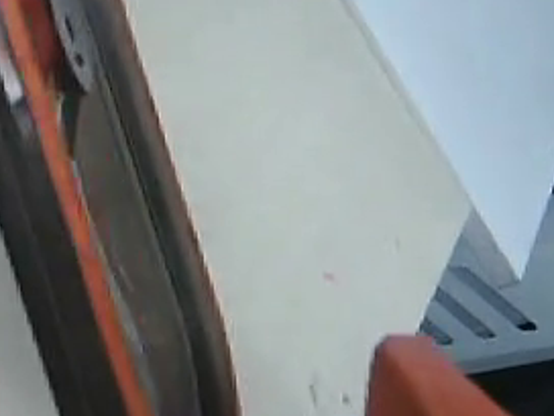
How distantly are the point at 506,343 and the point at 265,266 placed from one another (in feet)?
4.205

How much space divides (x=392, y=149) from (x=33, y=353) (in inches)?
16.50

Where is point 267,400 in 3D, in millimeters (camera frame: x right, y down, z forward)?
(-6, 110, 583)

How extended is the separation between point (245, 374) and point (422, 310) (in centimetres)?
22.0

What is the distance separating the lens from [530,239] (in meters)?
0.933

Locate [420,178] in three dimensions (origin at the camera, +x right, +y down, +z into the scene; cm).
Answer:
(11.6, -2.5, 83.3)

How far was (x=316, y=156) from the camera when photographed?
2.361 ft

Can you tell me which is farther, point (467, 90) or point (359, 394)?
point (467, 90)

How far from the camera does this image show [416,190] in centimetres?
81.9

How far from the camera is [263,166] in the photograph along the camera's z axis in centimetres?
66.3

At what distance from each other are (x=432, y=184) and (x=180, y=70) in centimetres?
29.6

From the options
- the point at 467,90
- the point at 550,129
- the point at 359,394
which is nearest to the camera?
the point at 359,394

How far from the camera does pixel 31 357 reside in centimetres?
46.3

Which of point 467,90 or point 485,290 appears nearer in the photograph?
point 467,90

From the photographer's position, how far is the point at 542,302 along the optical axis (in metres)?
1.742

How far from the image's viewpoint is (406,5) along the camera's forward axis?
906 mm

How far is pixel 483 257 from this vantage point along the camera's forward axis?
2.941 feet

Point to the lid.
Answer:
(72, 174)
